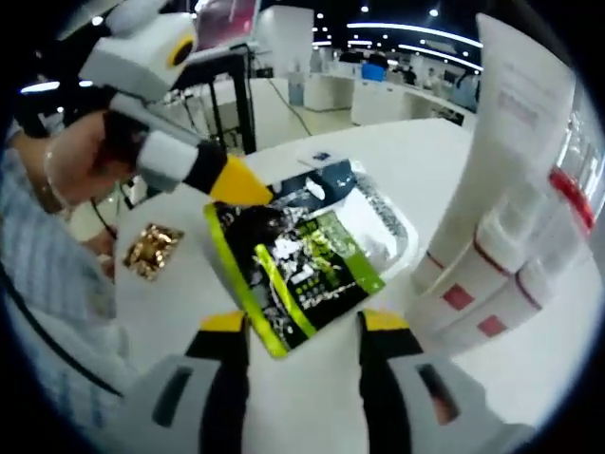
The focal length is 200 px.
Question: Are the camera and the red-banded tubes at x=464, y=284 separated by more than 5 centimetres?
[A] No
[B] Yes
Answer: [B] Yes

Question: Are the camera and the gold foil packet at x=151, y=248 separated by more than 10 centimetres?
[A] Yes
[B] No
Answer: [A] Yes

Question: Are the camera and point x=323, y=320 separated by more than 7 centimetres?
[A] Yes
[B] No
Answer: [A] Yes

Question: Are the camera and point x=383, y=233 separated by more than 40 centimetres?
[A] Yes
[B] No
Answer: [B] No

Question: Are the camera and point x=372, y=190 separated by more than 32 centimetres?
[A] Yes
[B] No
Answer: [B] No

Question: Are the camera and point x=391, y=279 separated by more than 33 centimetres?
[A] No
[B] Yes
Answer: [A] No

